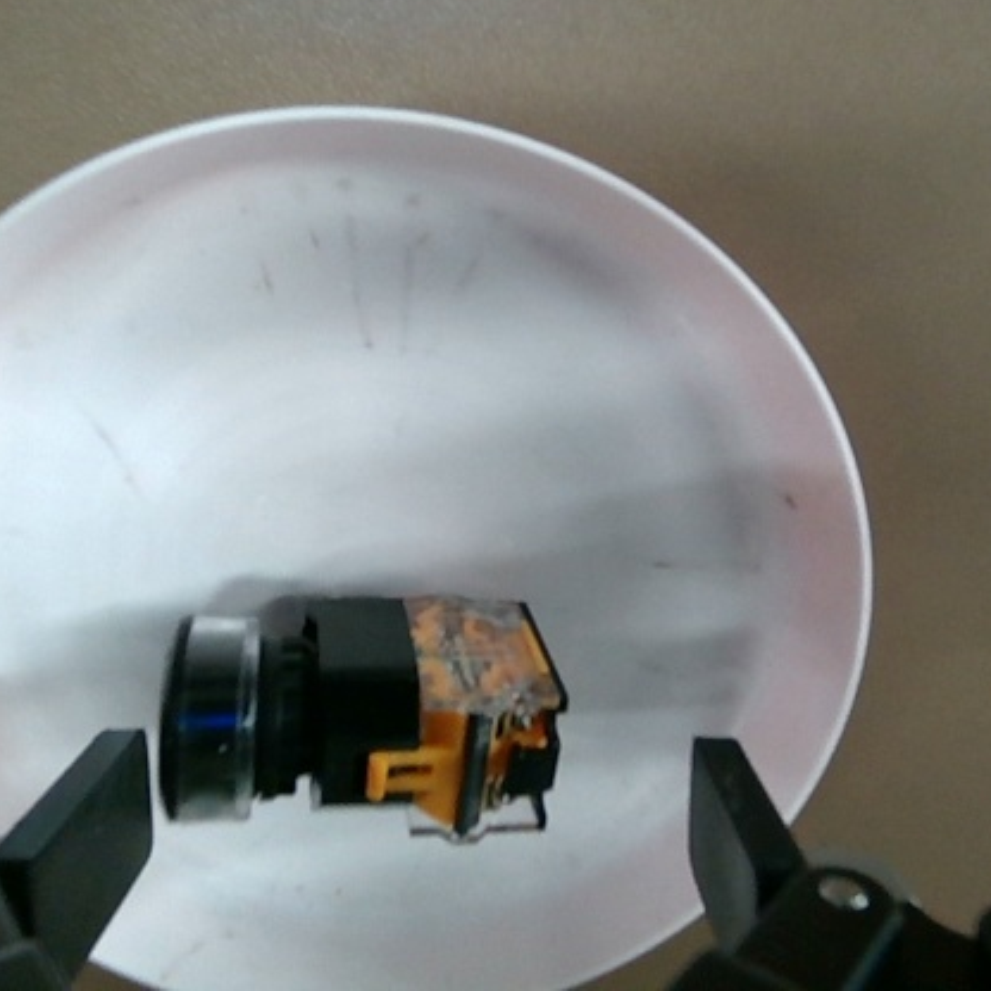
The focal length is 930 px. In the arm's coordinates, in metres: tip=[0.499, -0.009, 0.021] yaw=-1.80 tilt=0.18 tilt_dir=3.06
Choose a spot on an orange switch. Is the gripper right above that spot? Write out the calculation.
Orange switch: pixel (365, 711)
Spot straight below the gripper: (428, 759)
Offset right in the image ≈ -0.011 m
Offset up in the image ≈ 0.015 m
Image right, in the arm's axes = (cos(yaw), sin(yaw)) = (cos(-1.80), sin(-1.80)) = (-0.227, -0.974)
Image up, in the arm's axes = (-sin(yaw), cos(yaw)) = (0.974, -0.227)
Move = offset right * image right + offset up * image up = -0.011 * (-0.227, -0.974) + 0.015 * (0.974, -0.227) = (0.017, 0.007) m
Target = tip + move = (0.499, -0.009) + (0.017, 0.007) = (0.516, -0.002) m
Length of the move = sqrt(0.017^2 + 0.007^2) = 0.018 m
Lined up (within 0.02 m)? 0.018 < 0.02, so yes
